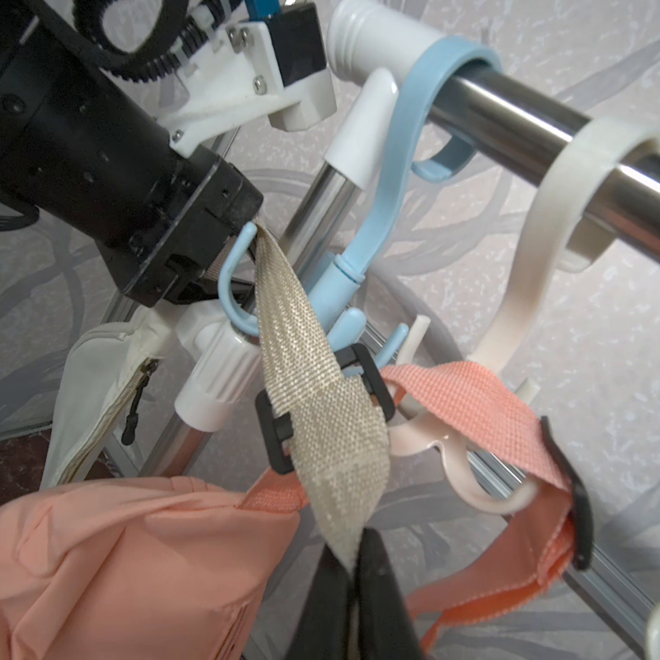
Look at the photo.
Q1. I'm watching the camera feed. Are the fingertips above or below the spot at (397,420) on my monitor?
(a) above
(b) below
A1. (b) below

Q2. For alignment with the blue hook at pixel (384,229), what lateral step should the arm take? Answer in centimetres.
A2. right: 1.1 centimeters

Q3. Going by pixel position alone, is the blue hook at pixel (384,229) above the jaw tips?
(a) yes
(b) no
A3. (a) yes

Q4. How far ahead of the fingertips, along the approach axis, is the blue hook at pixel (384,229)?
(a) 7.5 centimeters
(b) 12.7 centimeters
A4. (a) 7.5 centimeters

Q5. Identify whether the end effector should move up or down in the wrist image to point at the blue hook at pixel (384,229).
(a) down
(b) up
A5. (b) up

